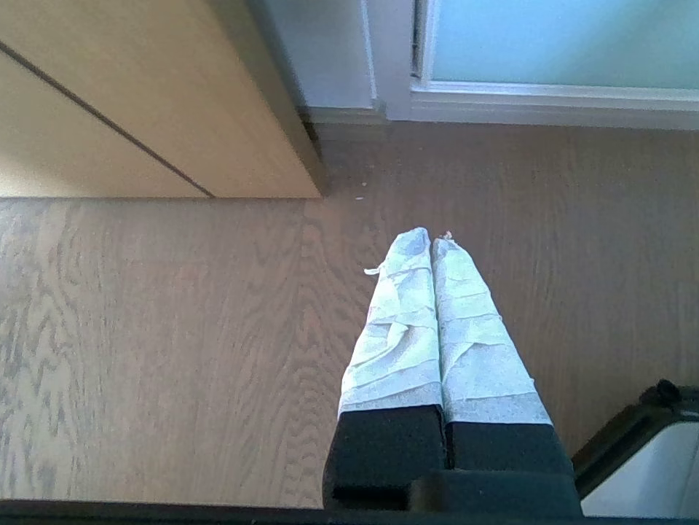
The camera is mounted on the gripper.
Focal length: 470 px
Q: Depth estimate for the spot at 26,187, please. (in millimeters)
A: 657 millimeters
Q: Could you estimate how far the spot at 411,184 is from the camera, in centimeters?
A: 67.7 centimeters
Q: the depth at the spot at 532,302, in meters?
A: 0.638 meters
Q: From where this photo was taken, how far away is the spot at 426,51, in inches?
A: 21.1 inches
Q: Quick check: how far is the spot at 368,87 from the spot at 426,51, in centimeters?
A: 8.6 centimeters
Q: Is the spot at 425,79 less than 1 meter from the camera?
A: Yep
